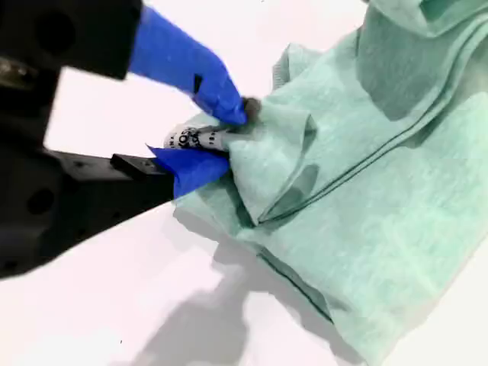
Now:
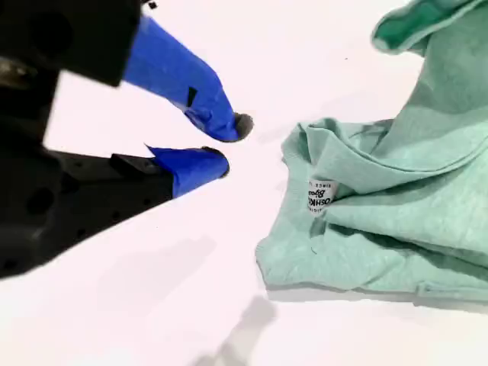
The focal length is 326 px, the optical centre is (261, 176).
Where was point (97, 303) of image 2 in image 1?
[7, 291]
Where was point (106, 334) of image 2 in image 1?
[14, 319]
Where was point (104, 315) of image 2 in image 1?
[13, 301]
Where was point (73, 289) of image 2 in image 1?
out of view
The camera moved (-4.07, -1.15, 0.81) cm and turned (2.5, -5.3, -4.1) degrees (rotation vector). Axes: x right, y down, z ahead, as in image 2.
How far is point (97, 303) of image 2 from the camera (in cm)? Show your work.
In image 1: (7, 291)
Lens distortion: too large to triangulate
Depth ≈ 21.8 cm
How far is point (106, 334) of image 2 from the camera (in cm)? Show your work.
In image 1: (14, 319)
Lens distortion: too large to triangulate
Depth ≈ 19.8 cm
